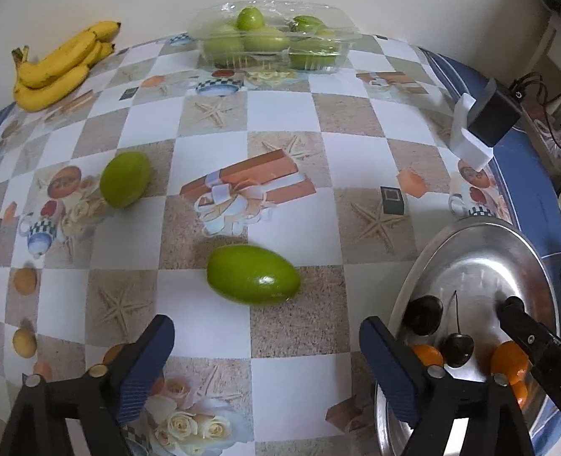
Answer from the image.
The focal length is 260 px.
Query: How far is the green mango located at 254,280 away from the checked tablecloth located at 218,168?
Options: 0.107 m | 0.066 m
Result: 0.107 m
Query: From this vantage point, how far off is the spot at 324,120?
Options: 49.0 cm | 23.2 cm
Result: 23.2 cm
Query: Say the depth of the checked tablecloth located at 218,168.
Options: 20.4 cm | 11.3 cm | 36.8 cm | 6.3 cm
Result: 20.4 cm
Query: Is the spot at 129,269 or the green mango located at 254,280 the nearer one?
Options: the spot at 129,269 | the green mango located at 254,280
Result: the green mango located at 254,280
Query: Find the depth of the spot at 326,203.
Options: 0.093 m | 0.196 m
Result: 0.196 m
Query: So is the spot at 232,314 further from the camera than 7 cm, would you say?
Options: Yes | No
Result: Yes
